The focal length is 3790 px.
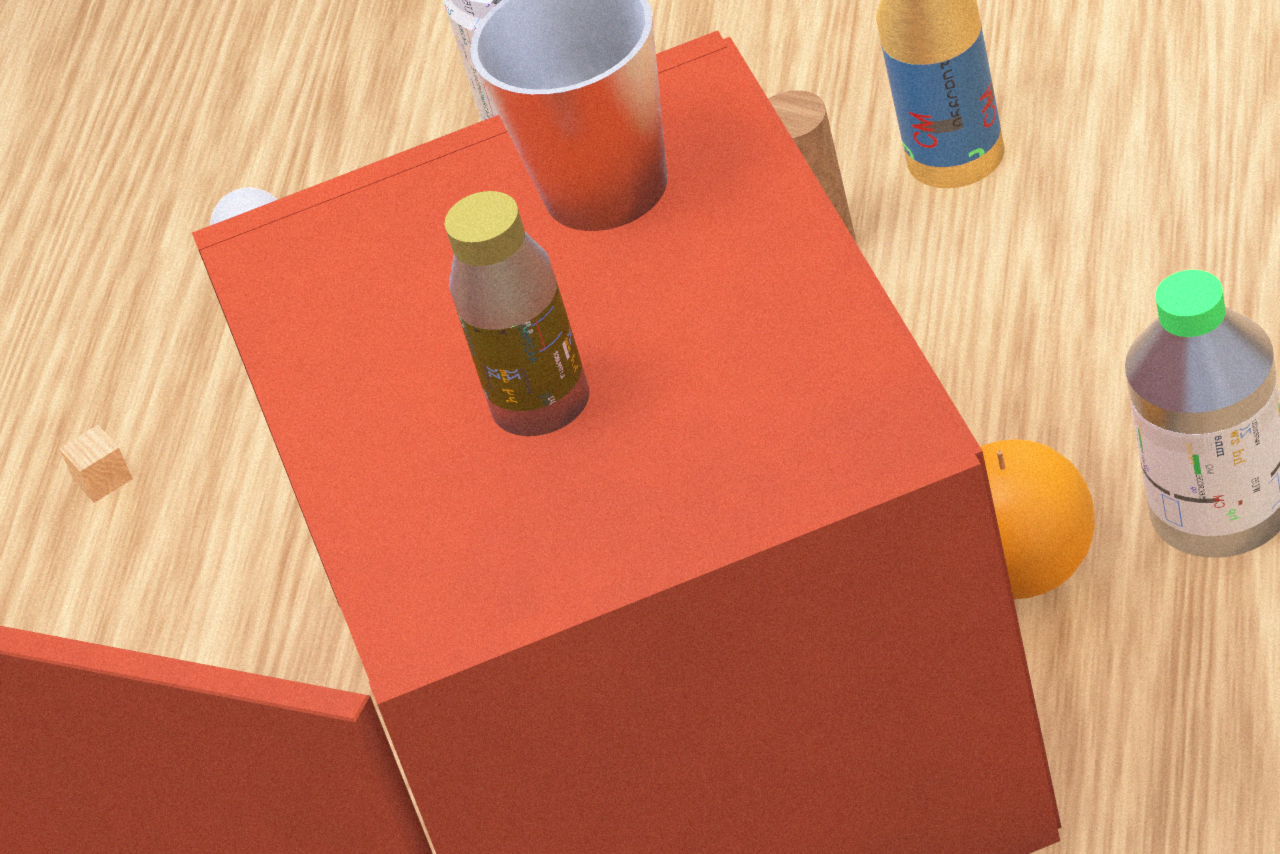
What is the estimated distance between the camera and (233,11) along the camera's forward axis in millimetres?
2230

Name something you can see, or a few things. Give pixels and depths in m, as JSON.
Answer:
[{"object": "cup", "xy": [585, 125], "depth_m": 1.599}, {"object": "bottle", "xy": [513, 318], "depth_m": 1.523}]

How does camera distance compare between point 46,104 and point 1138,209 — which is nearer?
point 1138,209

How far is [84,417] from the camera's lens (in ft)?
6.57

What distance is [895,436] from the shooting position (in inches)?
60.04

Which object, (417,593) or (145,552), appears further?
(145,552)

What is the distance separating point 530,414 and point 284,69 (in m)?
0.67

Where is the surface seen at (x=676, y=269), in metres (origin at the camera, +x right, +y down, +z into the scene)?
(0.016, -0.067, 1.624)

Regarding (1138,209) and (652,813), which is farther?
(1138,209)

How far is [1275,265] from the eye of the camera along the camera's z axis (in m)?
1.90

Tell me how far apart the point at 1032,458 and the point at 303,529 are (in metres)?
0.39

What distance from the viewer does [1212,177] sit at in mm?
1951

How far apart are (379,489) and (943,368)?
0.42 m

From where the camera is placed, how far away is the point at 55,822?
1.63 metres

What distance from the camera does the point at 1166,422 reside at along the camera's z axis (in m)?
1.71

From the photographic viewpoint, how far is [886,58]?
6.386ft

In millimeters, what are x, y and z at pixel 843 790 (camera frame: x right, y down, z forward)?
(86, 154, 1601)

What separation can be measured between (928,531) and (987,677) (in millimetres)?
97
